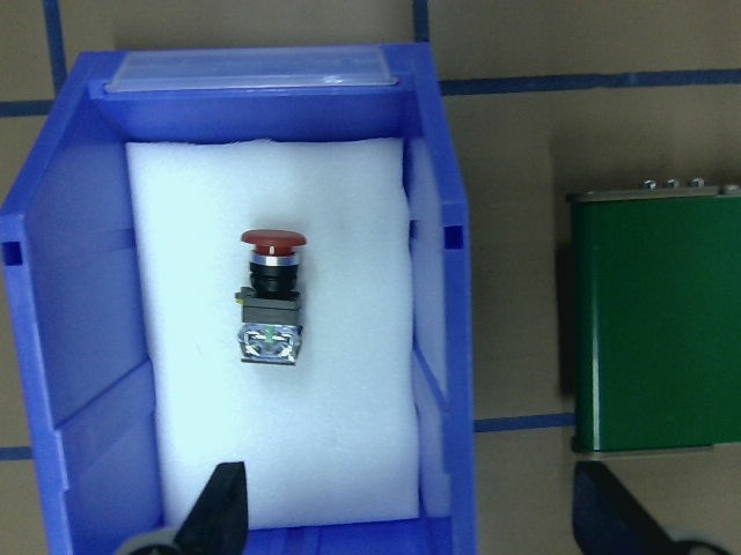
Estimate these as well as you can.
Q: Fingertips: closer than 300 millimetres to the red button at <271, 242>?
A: yes
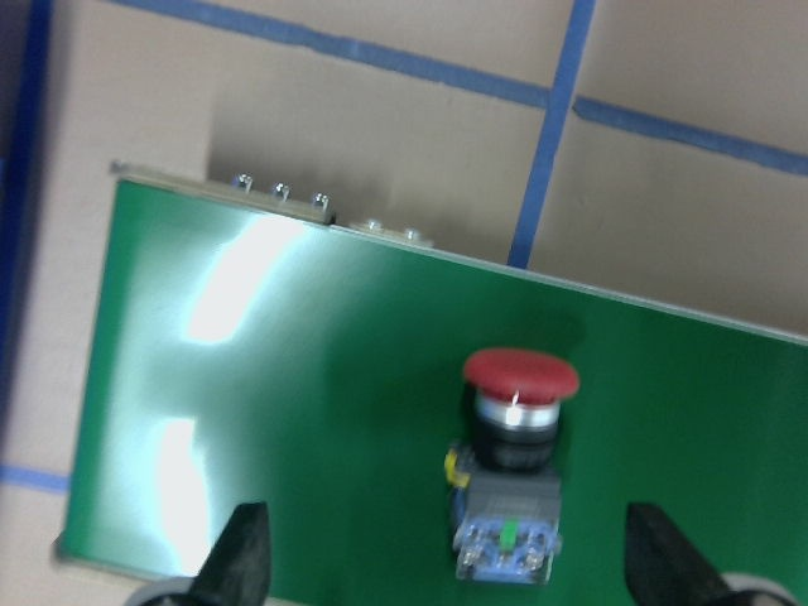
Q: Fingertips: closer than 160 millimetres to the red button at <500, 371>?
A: yes
